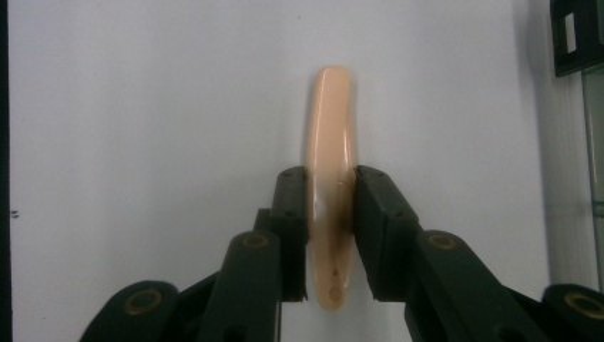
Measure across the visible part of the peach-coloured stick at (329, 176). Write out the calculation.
Real size: about 8.4 cm
Endpoints: (329, 66), (329, 309)
Size in pixels = 309 - 66 = 243 px
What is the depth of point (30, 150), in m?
0.11
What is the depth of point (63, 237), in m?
0.11
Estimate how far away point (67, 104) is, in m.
0.11
